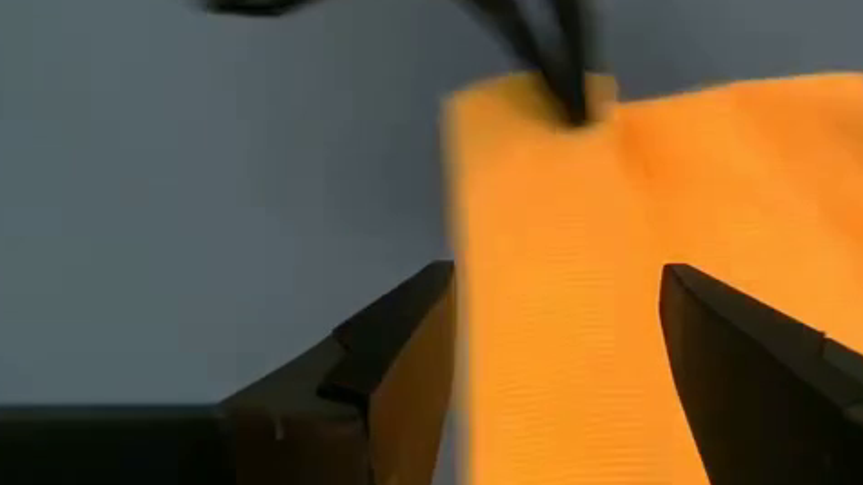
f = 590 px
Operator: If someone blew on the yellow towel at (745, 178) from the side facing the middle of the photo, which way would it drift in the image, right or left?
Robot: Right.
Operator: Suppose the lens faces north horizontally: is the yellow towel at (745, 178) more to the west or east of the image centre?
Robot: East.
